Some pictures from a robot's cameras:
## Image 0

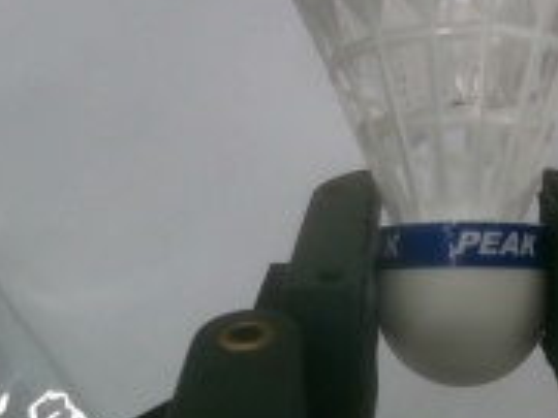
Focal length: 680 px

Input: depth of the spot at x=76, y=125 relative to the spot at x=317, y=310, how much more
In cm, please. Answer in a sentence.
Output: The depth of the spot at x=76, y=125 exceeds that of the spot at x=317, y=310 by 27.7 cm.
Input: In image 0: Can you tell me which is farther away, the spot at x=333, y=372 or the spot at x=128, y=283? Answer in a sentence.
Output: From the camera's viewpoint, the farther of the spot at x=333, y=372 and the spot at x=128, y=283 is the spot at x=128, y=283.
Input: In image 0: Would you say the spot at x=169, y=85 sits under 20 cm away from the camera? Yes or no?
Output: No
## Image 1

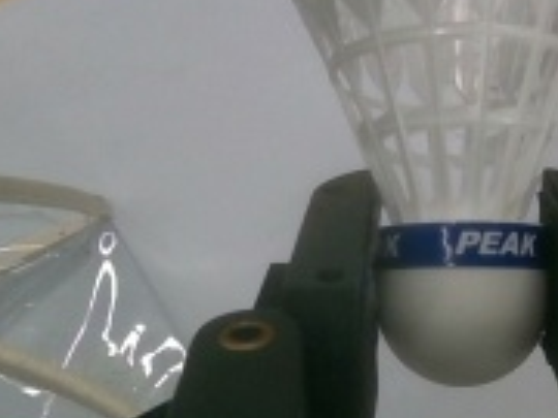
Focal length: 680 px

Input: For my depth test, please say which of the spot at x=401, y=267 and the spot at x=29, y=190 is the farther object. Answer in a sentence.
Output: Of the spot at x=401, y=267 and the spot at x=29, y=190, the camera is farther from the spot at x=29, y=190.
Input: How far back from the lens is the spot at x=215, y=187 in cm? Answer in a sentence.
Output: The spot at x=215, y=187 appears at a camera distance of 36.0 cm.
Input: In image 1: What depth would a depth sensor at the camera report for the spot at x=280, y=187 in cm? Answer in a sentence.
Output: Measured from the camera, the spot at x=280, y=187 is 36.2 cm away.
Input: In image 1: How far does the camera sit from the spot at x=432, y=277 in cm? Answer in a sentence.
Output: The spot at x=432, y=277 has a depth from the camera of 8.7 cm.
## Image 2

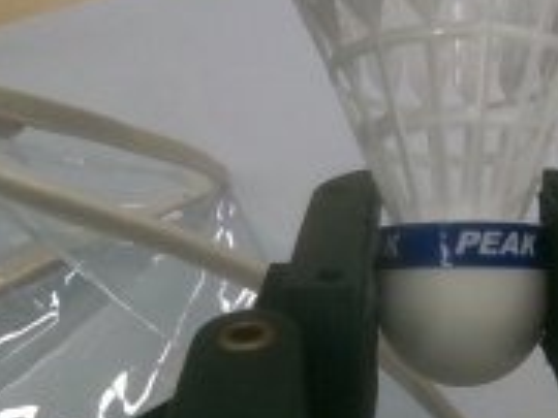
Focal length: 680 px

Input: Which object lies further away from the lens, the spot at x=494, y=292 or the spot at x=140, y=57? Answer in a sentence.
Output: When the spot at x=494, y=292 and the spot at x=140, y=57 are compared by camera distance, the farther is the spot at x=140, y=57.
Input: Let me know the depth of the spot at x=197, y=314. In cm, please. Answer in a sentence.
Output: In camera coordinates, the spot at x=197, y=314 has a depth of 33.9 cm.
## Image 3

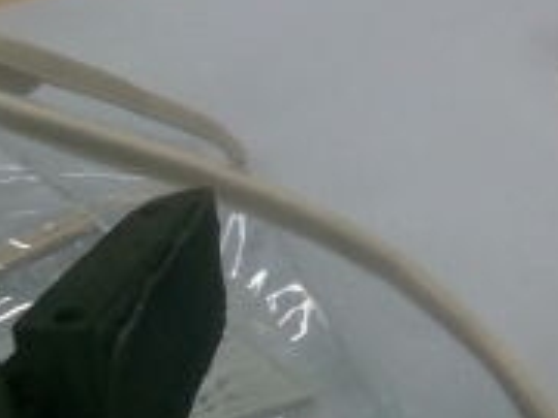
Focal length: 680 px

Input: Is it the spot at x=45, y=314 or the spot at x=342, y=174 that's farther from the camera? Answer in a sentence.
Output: Of the spot at x=45, y=314 and the spot at x=342, y=174, the one farther from the camera is the spot at x=342, y=174.
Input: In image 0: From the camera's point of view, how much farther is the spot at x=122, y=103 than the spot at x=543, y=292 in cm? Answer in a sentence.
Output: The difference in camera distance, the spot at x=122, y=103 minus the spot at x=543, y=292, is 27.3 cm.
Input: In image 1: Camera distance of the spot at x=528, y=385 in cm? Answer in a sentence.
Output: The spot at x=528, y=385 lies at roughly 33.3 cm from the camera.
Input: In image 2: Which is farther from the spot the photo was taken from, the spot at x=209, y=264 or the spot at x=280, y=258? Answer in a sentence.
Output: Comparing the spot at x=209, y=264 with the spot at x=280, y=258, the object at greater depth is the spot at x=280, y=258.
